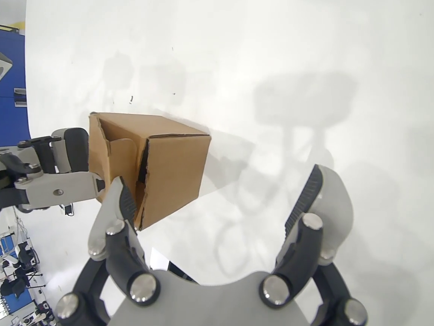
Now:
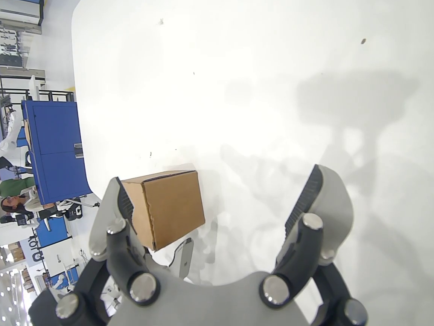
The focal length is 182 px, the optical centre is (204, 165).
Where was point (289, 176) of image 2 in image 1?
[345, 139]
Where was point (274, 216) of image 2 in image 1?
hidden
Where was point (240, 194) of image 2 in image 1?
[265, 158]
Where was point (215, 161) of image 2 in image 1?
[235, 112]
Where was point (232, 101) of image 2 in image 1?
[281, 29]
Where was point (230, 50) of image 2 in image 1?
out of view
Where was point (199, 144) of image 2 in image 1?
[215, 87]
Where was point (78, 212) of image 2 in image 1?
hidden
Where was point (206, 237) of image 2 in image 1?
[202, 210]
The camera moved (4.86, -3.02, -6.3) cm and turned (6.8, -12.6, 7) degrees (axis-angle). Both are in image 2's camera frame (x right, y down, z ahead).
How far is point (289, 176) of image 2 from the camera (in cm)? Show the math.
In image 1: (345, 139)
Lens distortion: small
Corrected for the turn = (345, 139) rotated by (-6.8, 12.6, -7) degrees = (416, 134)
Shift in x = 416 − 289 = 127 px
Pixels from centre = 416 − 204 = 212 px
Depth = (focal length × move right − pixels from centre × move ahead) ÷ shift = (182 × 4.86 − 212 × (-6.3)) ÷ 127 = (884.52 − (-1335.6)) ÷ 127 = 2220.12 ÷ 127 = 17.5 cm
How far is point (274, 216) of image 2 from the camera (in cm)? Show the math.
In image 1: hidden, so can't triangulate
Depth ≈ 18.8 cm
